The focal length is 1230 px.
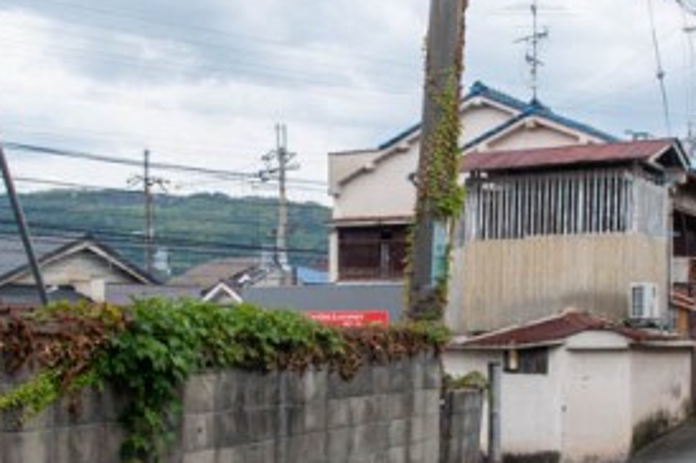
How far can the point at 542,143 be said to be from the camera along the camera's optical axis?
3268cm

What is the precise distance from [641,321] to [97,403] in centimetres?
1966

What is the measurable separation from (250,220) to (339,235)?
23184 millimetres

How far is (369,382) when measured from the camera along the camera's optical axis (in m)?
11.1

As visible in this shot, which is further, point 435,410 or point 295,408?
point 435,410

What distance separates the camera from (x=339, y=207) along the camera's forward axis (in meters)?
36.7

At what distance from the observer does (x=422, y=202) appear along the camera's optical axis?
514 inches

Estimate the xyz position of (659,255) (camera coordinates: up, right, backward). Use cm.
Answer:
(-52, 669, -2622)

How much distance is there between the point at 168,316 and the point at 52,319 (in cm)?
96

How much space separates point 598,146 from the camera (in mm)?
26943

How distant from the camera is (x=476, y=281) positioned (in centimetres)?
2762

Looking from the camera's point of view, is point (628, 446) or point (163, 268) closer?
point (628, 446)

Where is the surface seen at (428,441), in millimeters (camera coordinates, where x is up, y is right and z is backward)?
(-2118, 815, -12502)

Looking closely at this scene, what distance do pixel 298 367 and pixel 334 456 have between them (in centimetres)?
109

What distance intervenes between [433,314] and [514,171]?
577 inches

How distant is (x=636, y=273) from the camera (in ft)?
84.2

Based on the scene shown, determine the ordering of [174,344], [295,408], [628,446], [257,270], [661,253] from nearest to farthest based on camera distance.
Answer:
[174,344]
[295,408]
[628,446]
[661,253]
[257,270]

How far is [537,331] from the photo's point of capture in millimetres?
23123

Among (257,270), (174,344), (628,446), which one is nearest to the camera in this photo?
(174,344)

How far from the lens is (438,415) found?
12.8 meters

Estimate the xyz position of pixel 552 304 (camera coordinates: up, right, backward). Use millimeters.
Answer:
(-1576, 4457, -26698)

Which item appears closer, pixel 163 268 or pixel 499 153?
pixel 499 153

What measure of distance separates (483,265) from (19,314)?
21358 mm
